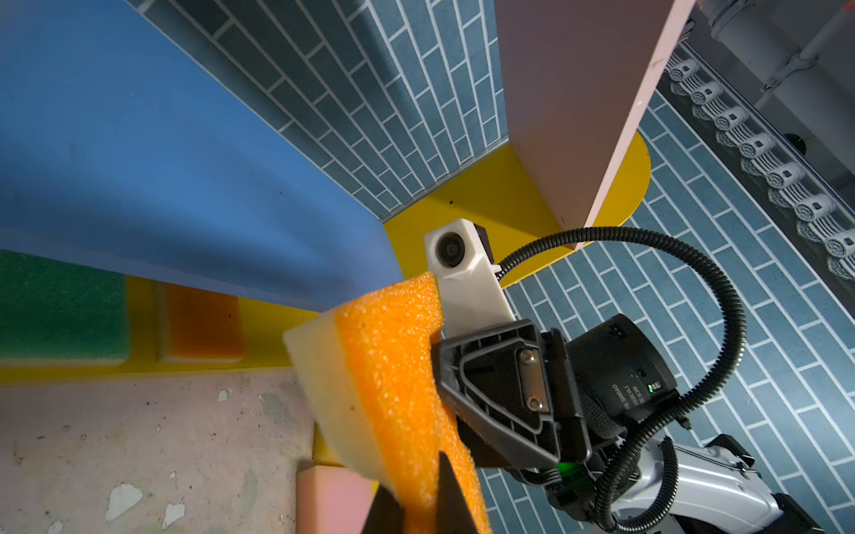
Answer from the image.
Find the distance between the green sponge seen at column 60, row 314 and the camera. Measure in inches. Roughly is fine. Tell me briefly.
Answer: Roughly 8 inches.
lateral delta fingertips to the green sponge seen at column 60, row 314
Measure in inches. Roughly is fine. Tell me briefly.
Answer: From here, 9 inches left.
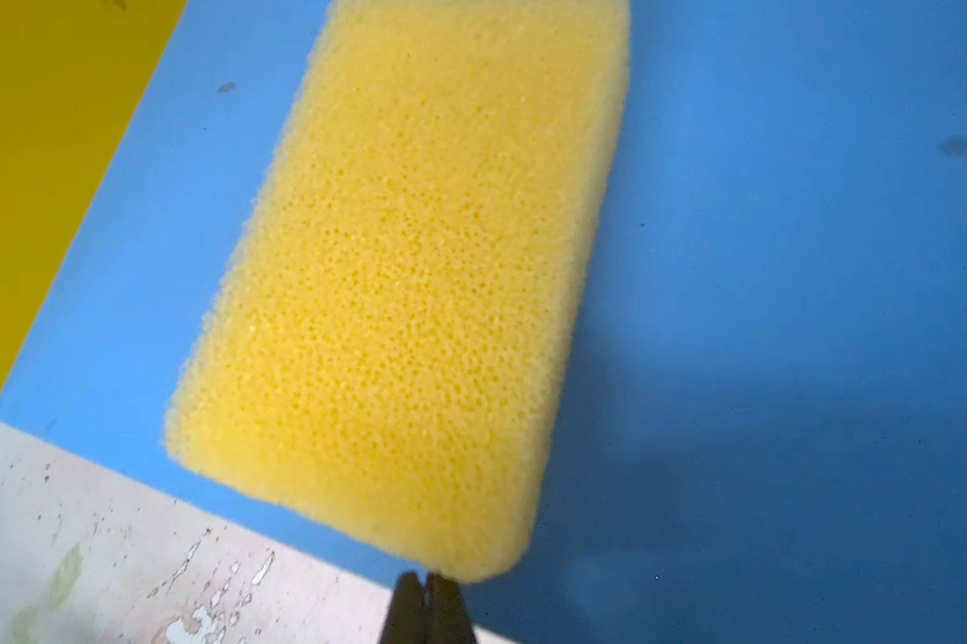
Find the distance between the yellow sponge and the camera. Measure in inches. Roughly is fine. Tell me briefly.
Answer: Roughly 4 inches.
